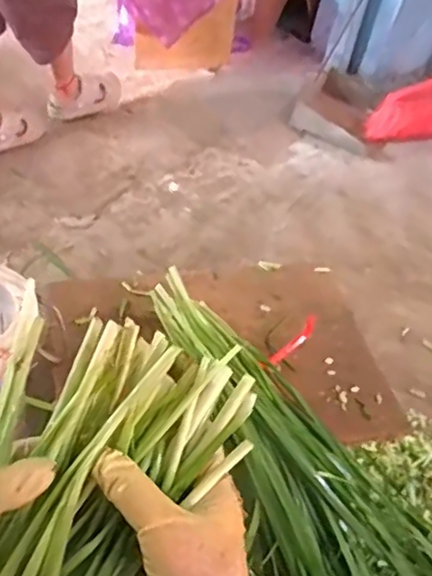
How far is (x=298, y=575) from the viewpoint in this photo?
0.615 metres

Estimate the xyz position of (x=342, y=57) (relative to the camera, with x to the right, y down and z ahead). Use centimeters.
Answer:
(35.0, -64.5, 189.6)

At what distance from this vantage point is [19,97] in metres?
1.774

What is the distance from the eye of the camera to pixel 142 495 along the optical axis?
0.956 ft

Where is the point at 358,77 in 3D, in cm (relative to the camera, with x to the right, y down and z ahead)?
(41.0, -61.1, 196.9)

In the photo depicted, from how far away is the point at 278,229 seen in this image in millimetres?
1455

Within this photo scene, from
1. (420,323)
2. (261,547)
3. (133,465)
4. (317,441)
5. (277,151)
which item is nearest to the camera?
(133,465)

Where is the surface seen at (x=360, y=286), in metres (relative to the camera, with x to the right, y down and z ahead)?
(0.304, 0.005, 1.358)

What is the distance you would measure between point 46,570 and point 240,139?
1.464 m

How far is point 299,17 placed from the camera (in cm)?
208.2

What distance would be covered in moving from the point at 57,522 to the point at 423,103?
1.659 metres

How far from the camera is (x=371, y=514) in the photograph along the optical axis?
670 millimetres

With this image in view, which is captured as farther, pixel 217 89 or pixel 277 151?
pixel 217 89

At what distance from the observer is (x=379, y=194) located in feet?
5.193

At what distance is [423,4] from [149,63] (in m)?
0.767

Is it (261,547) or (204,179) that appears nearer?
(261,547)

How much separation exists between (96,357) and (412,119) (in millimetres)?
1581

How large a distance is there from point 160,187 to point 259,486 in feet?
3.134

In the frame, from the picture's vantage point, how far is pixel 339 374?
80.5 cm

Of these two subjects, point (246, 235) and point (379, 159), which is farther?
point (379, 159)

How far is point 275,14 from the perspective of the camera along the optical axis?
2098 millimetres

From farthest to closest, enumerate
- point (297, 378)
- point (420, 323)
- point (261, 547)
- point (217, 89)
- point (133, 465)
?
point (217, 89), point (420, 323), point (297, 378), point (261, 547), point (133, 465)

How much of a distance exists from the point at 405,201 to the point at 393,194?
0.036 metres
